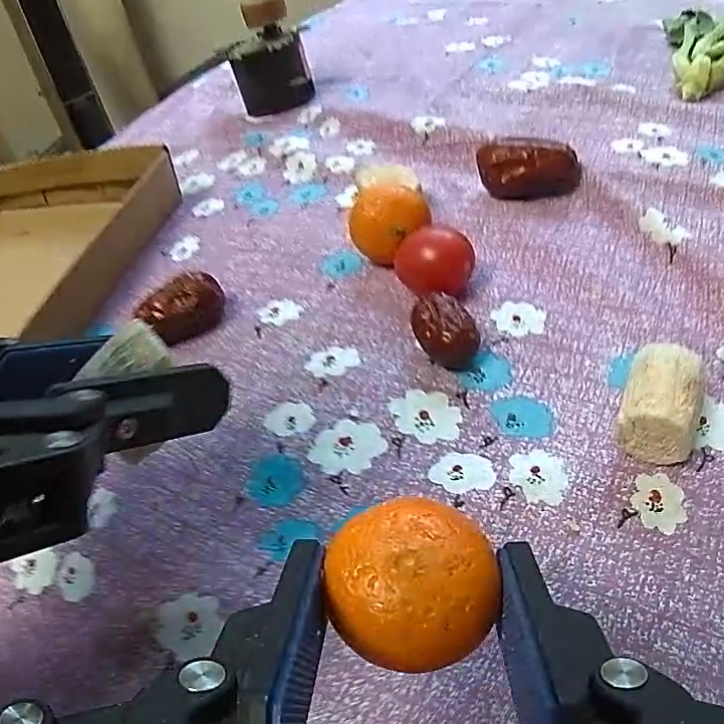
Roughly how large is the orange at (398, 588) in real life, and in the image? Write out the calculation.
True size ~ 3.2 cm
Endpoints: (329, 608), (495, 561)
Apparent size = sqrt((495 - 329)**2 + (608 - 561)**2) = 173 px
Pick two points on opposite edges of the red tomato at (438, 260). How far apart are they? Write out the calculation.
True size ~ 3.2 cm
Endpoints: (395, 259), (474, 261)
Apparent size = sqrt((474 - 395)**2 + (261 - 259)**2) = 79 px
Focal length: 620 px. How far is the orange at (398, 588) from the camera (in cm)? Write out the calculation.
Depth = focal length * true size / apparent size = 620 * 3.2 / 173 = 11.5 cm
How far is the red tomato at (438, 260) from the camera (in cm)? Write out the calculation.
Depth = focal length * true size / apparent size = 620 * 3.2 / 79 = 25.1 cm
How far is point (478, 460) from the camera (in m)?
0.199
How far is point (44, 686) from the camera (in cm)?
16.5
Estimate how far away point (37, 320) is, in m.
0.251
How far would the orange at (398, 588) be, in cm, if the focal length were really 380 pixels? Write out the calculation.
Depth = focal length * true size / apparent size = 380 * 3.2 / 173 = 7.0 cm
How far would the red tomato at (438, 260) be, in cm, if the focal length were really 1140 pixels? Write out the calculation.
Depth = focal length * true size / apparent size = 1140 * 3.2 / 79 = 46.2 cm
